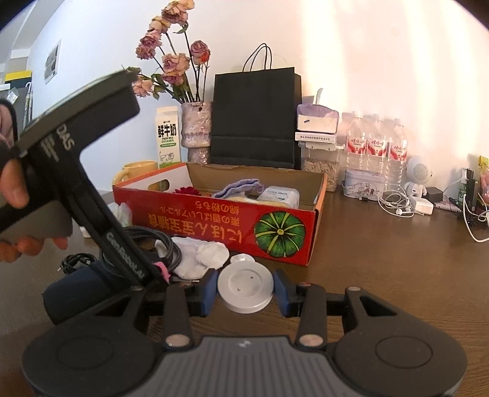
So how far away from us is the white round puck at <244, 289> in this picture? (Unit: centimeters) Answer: 14.1
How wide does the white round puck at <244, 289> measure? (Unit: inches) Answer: 1.5
